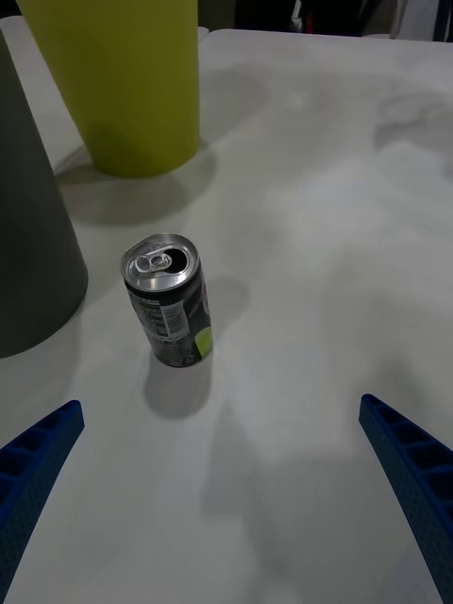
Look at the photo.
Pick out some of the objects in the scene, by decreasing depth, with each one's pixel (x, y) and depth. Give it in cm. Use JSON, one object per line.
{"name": "yellow-green bin", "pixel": [125, 72], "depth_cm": 37.9}
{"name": "black soda can", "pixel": [162, 276], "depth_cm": 23.8}

